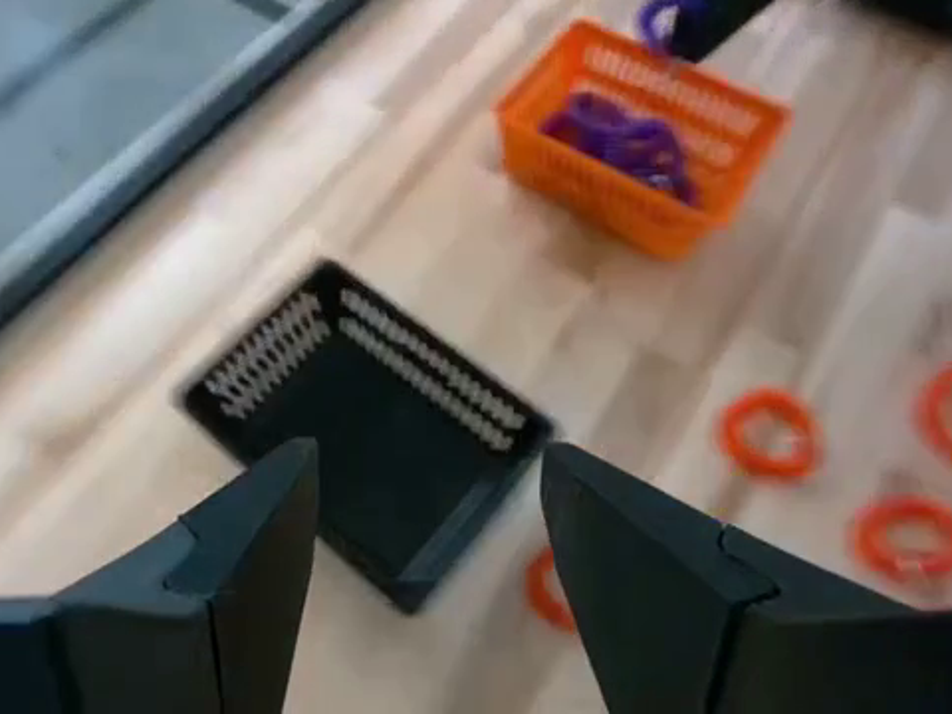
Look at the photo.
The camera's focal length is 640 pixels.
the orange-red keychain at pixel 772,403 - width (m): 0.052
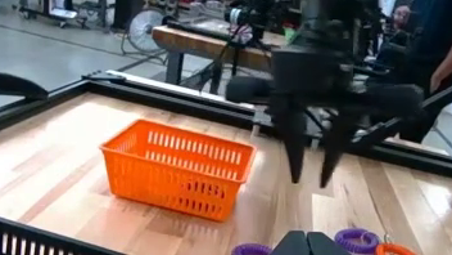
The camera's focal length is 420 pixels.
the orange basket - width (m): 0.143
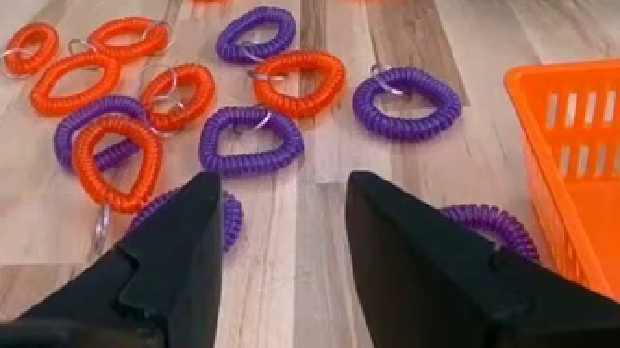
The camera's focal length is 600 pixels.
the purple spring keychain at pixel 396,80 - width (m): 0.052
